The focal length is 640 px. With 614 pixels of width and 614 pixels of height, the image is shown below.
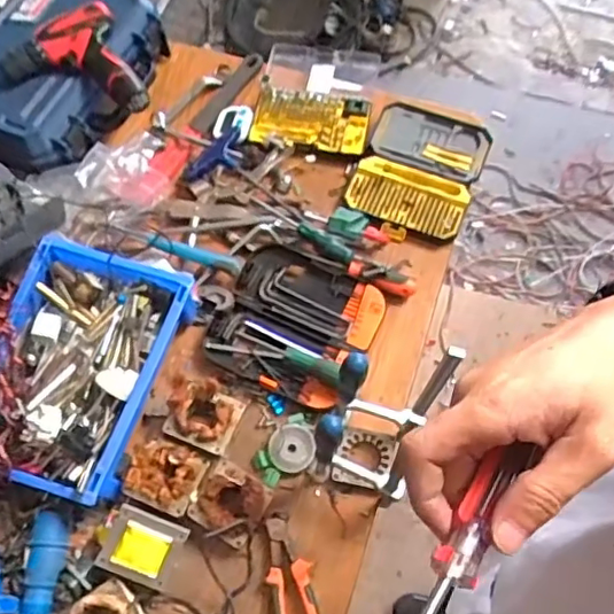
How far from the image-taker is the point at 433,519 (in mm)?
267

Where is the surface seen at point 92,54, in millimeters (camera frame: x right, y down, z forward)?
(-331, -389, 1029)

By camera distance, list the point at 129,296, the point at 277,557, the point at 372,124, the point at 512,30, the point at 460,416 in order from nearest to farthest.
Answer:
1. the point at 460,416
2. the point at 277,557
3. the point at 129,296
4. the point at 372,124
5. the point at 512,30

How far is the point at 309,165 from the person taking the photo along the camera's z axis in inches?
42.38

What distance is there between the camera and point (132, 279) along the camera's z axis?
88.5cm

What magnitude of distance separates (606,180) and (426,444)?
2131mm

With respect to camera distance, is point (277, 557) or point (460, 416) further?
point (277, 557)

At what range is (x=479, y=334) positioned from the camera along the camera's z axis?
68.68 inches

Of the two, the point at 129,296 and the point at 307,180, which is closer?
the point at 129,296

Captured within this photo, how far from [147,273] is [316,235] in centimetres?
26.2

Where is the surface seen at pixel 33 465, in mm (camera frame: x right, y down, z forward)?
(-330, 192, 786)

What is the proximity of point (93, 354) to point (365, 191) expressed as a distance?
49.0 centimetres

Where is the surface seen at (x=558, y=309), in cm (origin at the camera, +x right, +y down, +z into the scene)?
(70.9, 0.6, 178.6)

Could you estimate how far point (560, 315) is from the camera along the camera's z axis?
1771 millimetres

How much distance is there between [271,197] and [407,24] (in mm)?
1884

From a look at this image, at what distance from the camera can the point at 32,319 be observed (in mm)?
867

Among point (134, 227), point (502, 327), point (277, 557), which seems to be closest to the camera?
point (277, 557)

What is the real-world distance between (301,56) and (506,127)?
48.28 inches

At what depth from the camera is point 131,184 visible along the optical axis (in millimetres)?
1034

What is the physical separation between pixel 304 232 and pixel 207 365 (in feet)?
0.84

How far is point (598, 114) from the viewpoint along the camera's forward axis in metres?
2.33

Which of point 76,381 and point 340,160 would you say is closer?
point 76,381

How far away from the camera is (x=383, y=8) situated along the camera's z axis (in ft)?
8.33
